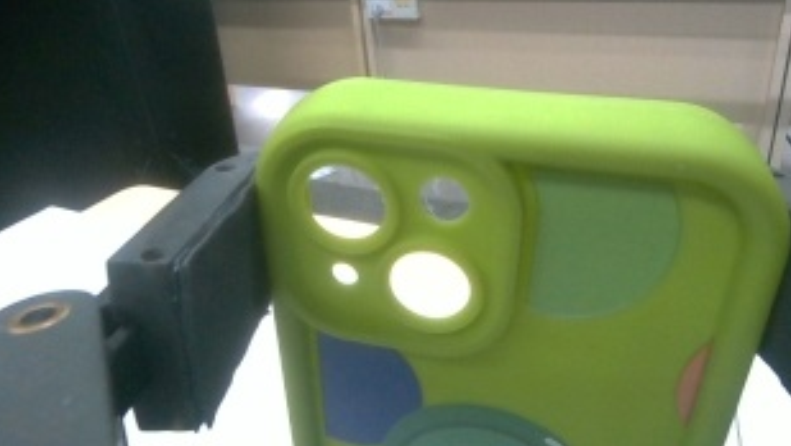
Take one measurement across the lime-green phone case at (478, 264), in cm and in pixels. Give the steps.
Physical size ≈ 7.7 cm
Endpoints: (272, 264), (782, 264)
Size in pixels = 782 - 272 = 510 px
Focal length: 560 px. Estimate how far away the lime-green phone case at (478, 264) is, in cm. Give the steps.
Depth = focal length · physical size / size in pixels = 560 · 7.7 / 510 = 8.5 cm
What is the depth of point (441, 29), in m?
1.694
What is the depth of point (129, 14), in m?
1.406
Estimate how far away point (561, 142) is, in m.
0.076
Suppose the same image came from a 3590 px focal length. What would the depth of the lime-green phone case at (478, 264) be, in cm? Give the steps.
Depth = focal length · physical size / size in pixels = 3590 · 7.7 / 510 = 54.2 cm
